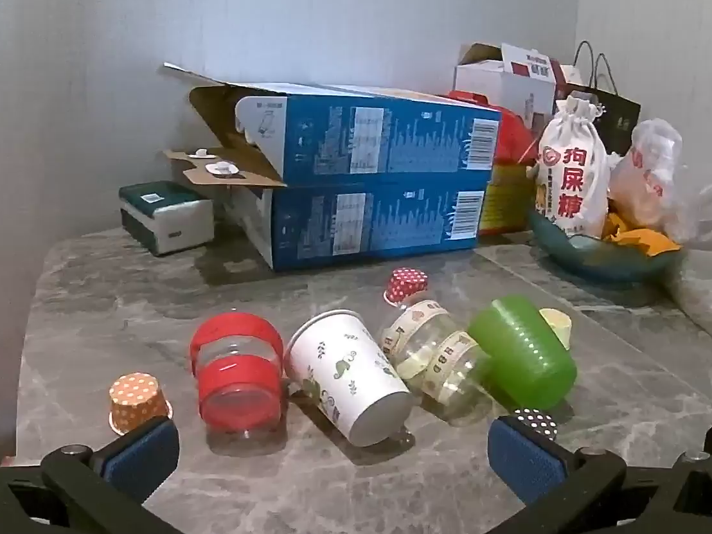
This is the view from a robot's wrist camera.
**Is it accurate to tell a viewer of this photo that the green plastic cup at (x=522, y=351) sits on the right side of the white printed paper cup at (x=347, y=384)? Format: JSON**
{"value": "yes"}

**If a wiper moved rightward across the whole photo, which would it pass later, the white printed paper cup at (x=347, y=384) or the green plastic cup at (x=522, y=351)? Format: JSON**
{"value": "the green plastic cup"}

